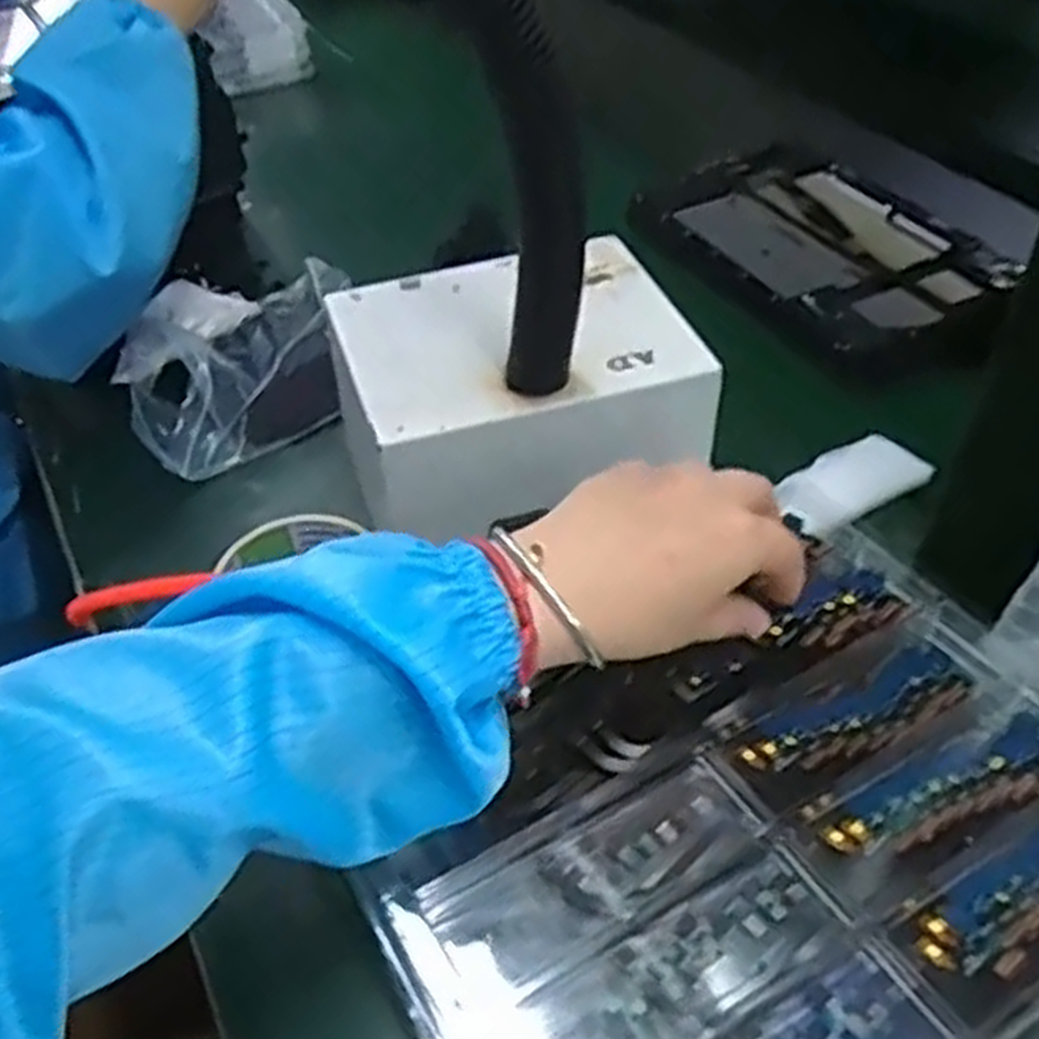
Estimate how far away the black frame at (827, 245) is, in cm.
69.6
